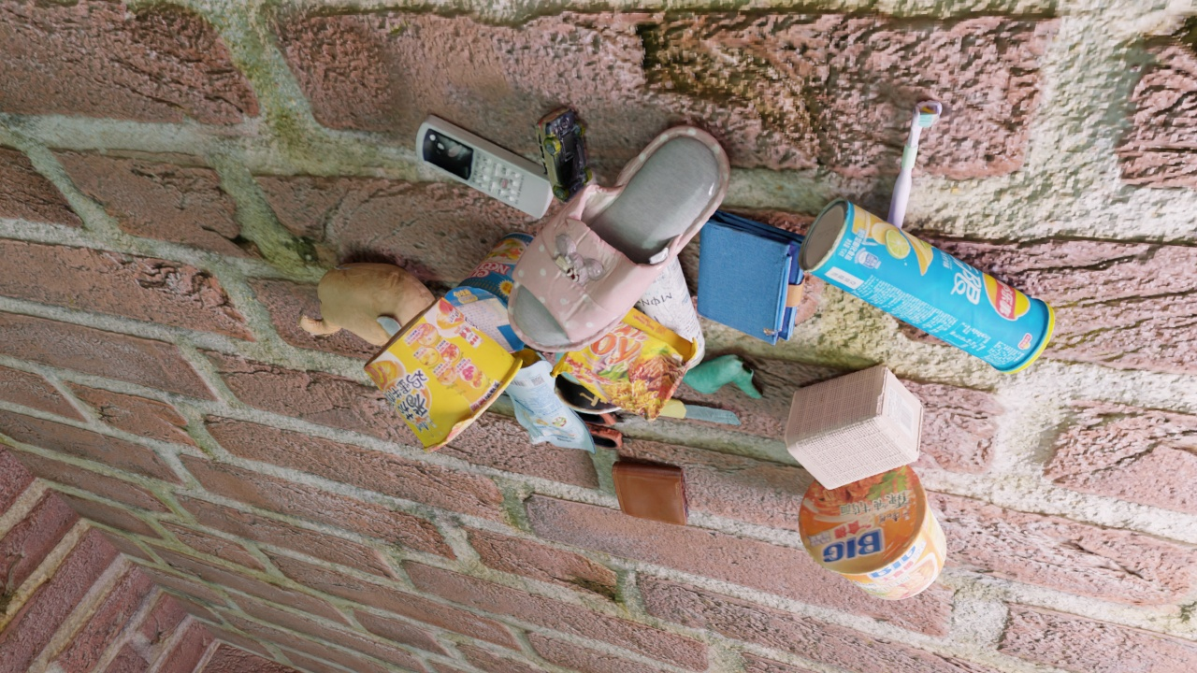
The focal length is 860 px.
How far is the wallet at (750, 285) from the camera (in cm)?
84.3
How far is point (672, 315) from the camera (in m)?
0.87
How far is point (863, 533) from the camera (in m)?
0.94
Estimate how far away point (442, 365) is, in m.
0.83
